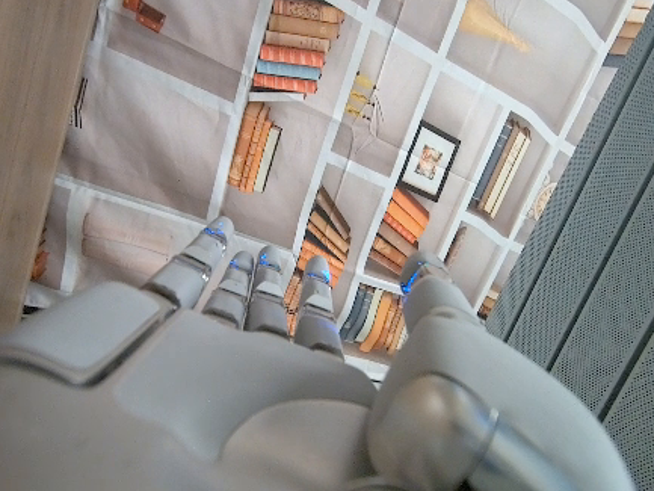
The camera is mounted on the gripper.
Now determine: the spot at column 159, row 135 or the spot at column 5, row 172, which is farther from the camera?
(A) the spot at column 159, row 135
(B) the spot at column 5, row 172
-> A
Now determine: the spot at column 157, row 79 or the spot at column 372, row 86, which is farther from the camera?
(A) the spot at column 157, row 79
(B) the spot at column 372, row 86
-> B
Now determine: the spot at column 135, row 136 or the spot at column 623, row 218, which is farther from the camera?
(A) the spot at column 135, row 136
(B) the spot at column 623, row 218
-> B
What's the distance to the spot at column 577, row 389 from the camera position?
(A) 128 centimeters
(B) 266 centimeters
-> A
From the spot at column 157, row 79, how far is the spot at column 5, row 172?
(A) 48 centimeters
(B) 22 centimeters
-> B
